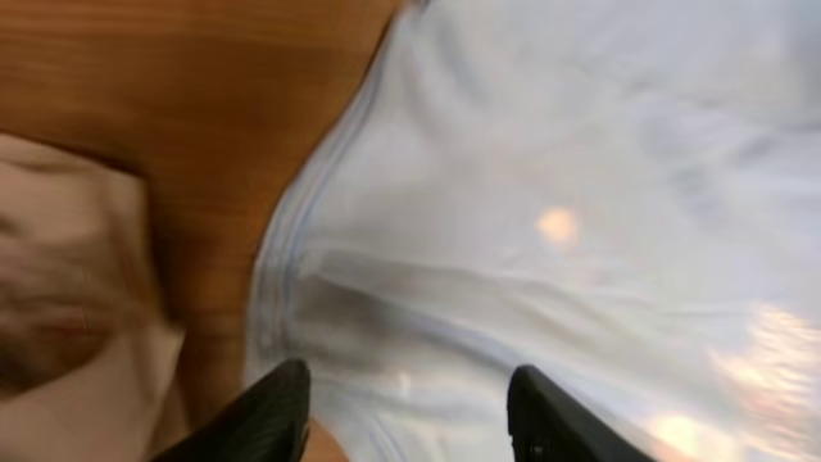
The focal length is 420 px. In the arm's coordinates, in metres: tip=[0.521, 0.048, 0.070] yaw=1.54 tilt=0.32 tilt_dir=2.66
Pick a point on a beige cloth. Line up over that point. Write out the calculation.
Beige cloth: pixel (64, 295)
Where the gripper would land: (384, 283)
Error right in the picture ~ -0.110 m
Error up in the picture ~ 0.003 m
Picture right, in the arm's axes = (cos(yaw), sin(yaw)) = (cos(1.54), sin(1.54)) = (0.031, 1.000)
Picture up, in the arm's axes = (-sin(yaw), cos(yaw)) = (-1.000, 0.031)
Move = error right * picture right + error up * picture up = -0.110 * (0.031, 1.000) + 0.003 * (-1.000, 0.031) = (-0.006, -0.110) m
Goal = tip + move = (0.521, 0.048) + (-0.006, -0.110) = (0.515, -0.062) m
Length of the move = sqrt((-0.006)**2 + (-0.110)**2) = 0.110 m
Lined up before moving (within 0.02 m)? 0.110 >= 0.02, so no
